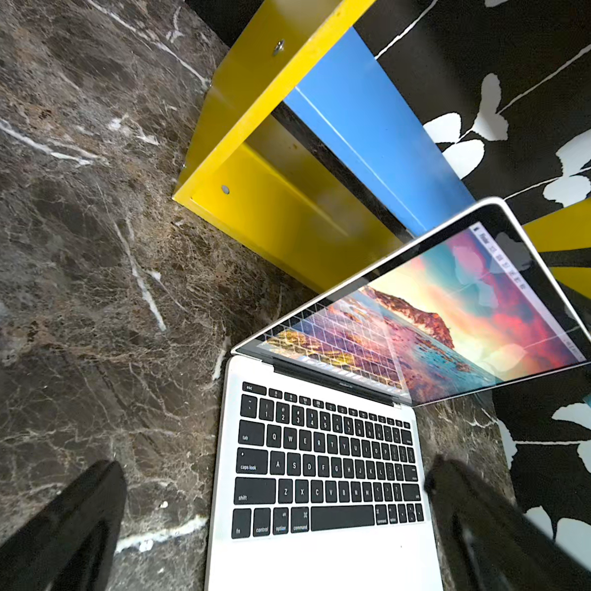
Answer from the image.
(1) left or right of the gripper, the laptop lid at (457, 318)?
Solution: Should be right.
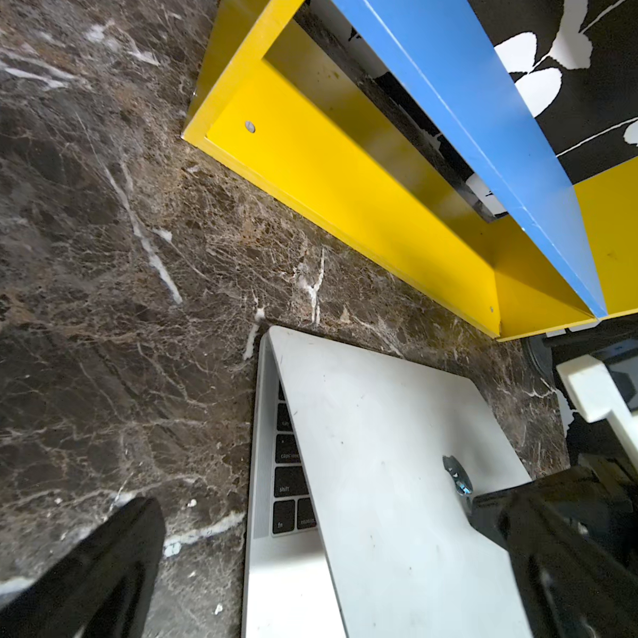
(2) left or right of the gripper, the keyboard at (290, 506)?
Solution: Should be left.
